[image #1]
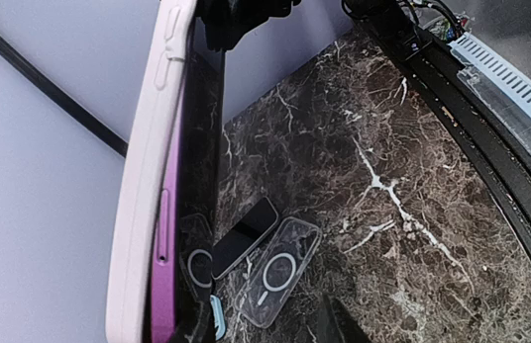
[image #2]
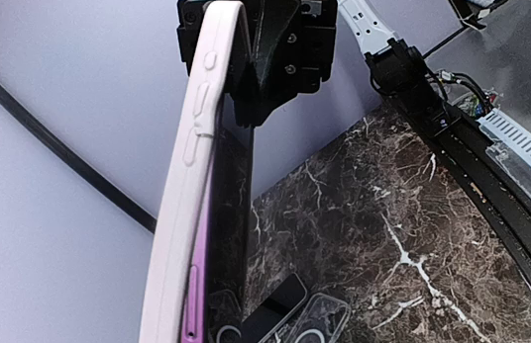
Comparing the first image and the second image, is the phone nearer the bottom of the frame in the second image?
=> yes
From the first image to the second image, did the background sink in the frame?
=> yes
